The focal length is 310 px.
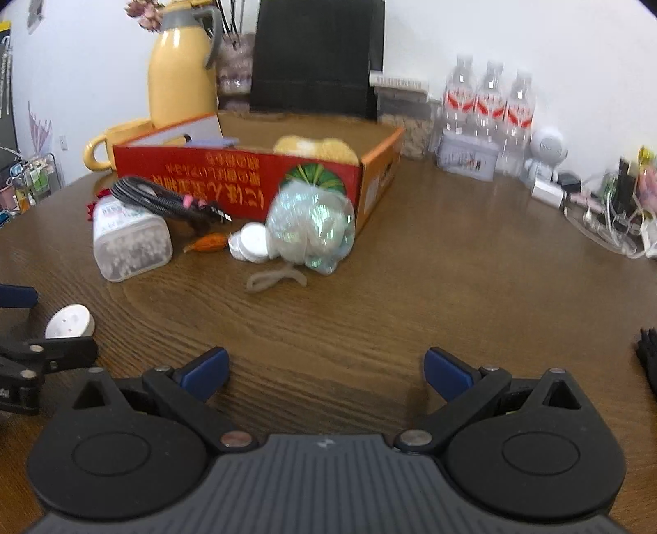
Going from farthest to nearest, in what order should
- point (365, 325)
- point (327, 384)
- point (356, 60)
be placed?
point (356, 60)
point (365, 325)
point (327, 384)

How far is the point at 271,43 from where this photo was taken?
482mm

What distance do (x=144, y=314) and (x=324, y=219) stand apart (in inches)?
5.38

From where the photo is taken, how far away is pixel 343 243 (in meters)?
0.212

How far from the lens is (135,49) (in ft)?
2.176

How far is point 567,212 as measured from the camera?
1.331 ft

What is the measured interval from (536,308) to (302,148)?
10.83 inches

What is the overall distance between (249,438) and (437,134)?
0.590m

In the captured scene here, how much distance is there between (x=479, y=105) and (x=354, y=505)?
625 mm

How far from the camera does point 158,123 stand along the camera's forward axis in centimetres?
46.3

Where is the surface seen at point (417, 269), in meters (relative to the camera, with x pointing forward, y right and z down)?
(0.240, 0.072, -0.004)

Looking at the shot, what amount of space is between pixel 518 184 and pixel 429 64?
0.300 meters

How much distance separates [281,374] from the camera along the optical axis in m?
0.156

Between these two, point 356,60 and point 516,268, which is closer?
point 516,268

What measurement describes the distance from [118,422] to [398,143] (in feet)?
1.218

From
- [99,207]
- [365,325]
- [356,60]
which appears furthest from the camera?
[356,60]

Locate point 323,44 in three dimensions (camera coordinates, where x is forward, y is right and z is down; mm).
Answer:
(454, -7, -427)

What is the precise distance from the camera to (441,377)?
113mm

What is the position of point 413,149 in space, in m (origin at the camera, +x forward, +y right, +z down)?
(0.505, 0.155, -0.226)

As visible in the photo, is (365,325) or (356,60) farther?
(356,60)

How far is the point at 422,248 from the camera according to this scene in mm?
265

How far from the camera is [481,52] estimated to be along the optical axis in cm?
43.6
